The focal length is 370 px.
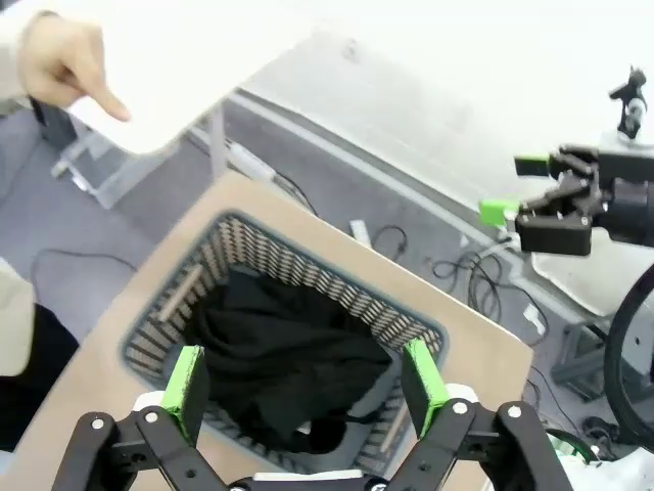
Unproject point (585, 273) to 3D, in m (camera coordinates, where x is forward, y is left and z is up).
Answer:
(1.403, -1.173, -0.115)

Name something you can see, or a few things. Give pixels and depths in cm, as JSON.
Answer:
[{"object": "single grey basket", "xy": [307, 271], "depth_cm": 44.0}]

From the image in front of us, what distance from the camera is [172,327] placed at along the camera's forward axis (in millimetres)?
432

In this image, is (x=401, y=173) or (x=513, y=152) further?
(x=401, y=173)

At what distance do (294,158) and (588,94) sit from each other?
1329mm

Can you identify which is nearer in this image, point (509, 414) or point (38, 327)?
point (509, 414)

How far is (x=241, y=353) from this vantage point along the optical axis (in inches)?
14.91

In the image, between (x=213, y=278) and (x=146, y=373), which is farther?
(x=213, y=278)

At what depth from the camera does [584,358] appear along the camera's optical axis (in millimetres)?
1297

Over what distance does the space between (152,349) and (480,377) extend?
0.46 metres

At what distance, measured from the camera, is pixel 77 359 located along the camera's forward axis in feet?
1.38

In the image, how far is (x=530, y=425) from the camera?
0.270 feet

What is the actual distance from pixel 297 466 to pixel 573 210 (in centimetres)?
39.0

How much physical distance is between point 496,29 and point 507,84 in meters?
0.21

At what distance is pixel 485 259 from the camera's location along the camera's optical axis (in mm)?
1679

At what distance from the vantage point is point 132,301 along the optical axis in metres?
0.47

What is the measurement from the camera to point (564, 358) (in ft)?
4.73

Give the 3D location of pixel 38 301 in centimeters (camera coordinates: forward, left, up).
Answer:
(122.9, 123.0, -22.6)
